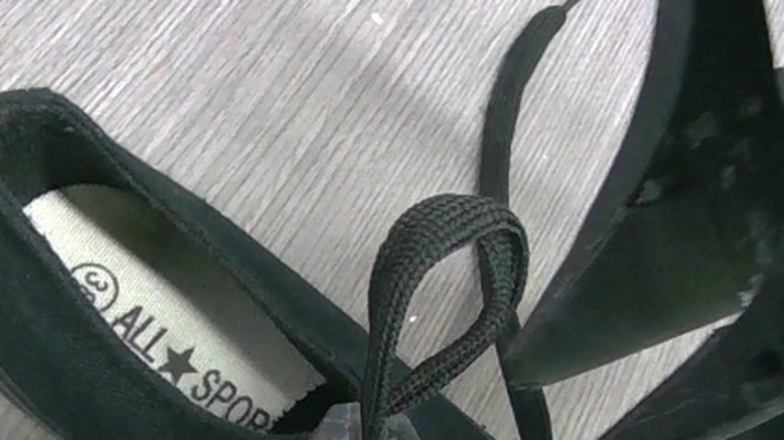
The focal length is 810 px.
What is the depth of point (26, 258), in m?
0.152
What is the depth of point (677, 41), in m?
0.144
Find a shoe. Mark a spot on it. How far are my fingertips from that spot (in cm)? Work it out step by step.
Where the fingertips would meet: pixel (359, 427), depth ≈ 14.9 cm
Shoe: pixel (253, 346), depth ≈ 19.4 cm
Forward = object depth − fingertip depth = 19.4 − 14.9 = 4.5 cm
Right of the fingertips ≈ -2.7 cm
Down from the fingertips ≈ -1.4 cm
Total distance = √(forward² + right² + down²) = √(4.5² + (-2.7)² + (-1.4)²) = 5.4 cm
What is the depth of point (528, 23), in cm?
28.7
